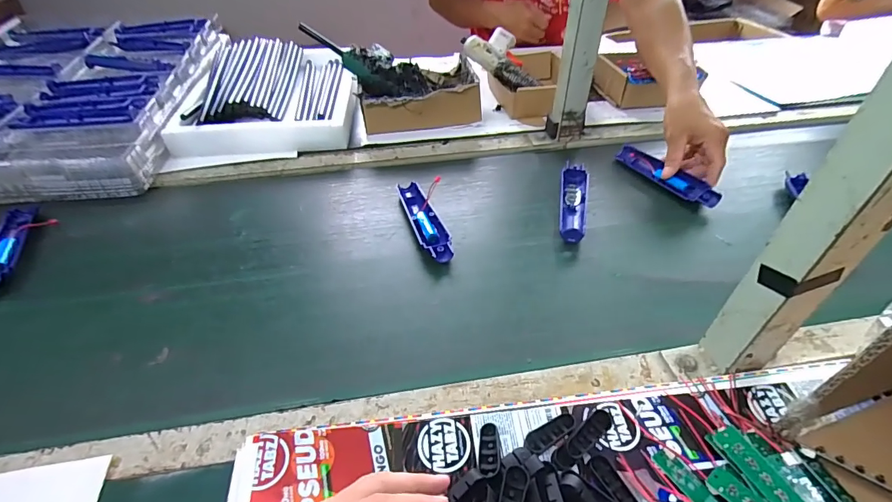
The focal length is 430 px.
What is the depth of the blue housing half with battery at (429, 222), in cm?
58.1
